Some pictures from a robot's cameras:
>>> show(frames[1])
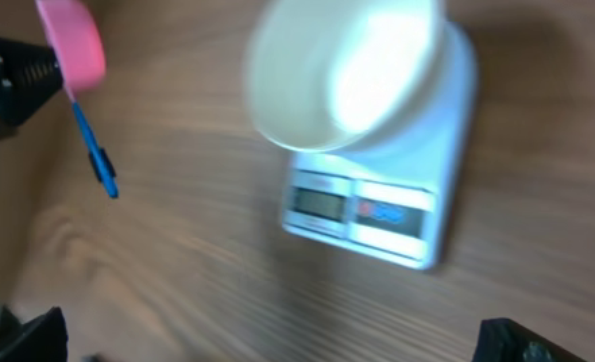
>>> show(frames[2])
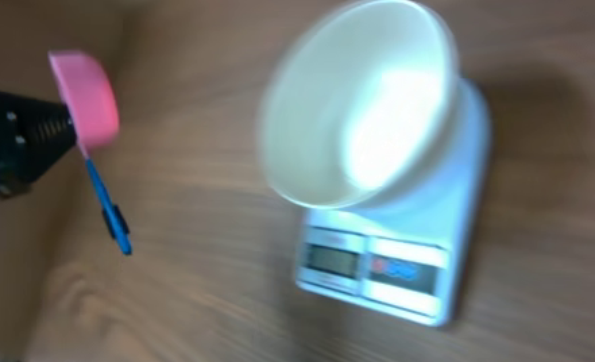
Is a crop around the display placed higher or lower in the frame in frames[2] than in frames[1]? Lower
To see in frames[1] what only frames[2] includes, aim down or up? Up
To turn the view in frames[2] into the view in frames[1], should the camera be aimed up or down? Down
